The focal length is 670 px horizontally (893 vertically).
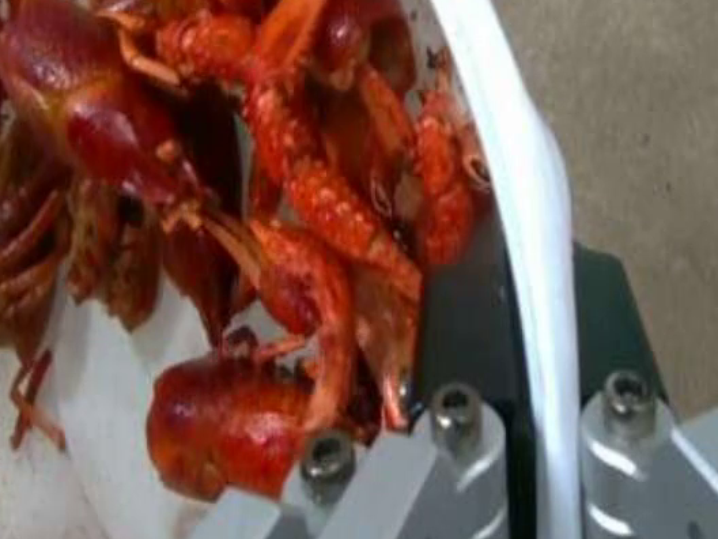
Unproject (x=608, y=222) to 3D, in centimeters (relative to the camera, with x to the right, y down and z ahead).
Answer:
(28.5, -3.9, 72.9)

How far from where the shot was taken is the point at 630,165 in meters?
0.71

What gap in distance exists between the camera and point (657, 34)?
2.262 ft

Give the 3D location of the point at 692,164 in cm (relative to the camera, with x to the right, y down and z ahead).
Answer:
(36.2, -8.4, 67.5)

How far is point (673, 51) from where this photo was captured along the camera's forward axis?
0.68 meters

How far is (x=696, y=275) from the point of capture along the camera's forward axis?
0.68 m

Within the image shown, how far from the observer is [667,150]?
27.14 inches

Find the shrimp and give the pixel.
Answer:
(199, 149)

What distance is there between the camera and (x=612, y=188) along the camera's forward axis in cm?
72.4

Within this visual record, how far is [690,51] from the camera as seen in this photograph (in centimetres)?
67.1

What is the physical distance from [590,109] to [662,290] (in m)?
0.17

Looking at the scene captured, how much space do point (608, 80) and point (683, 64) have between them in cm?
8.3

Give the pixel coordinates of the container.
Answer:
[484, 64]

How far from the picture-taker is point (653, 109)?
2.282 feet
